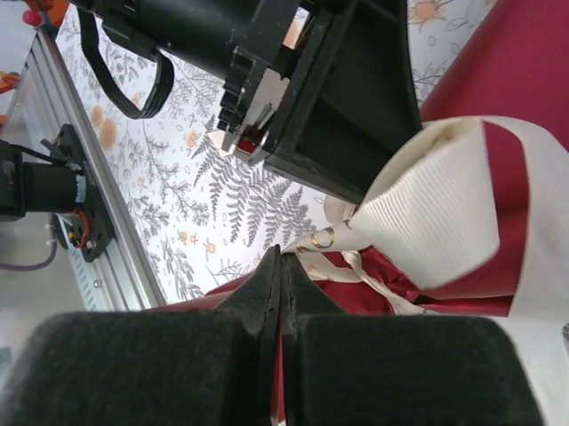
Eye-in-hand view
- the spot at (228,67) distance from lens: 120 mm
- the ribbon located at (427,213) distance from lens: 111 mm
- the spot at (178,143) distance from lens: 355 mm
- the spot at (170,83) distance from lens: 131 mm
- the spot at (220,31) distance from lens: 109 mm
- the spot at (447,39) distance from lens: 207 mm
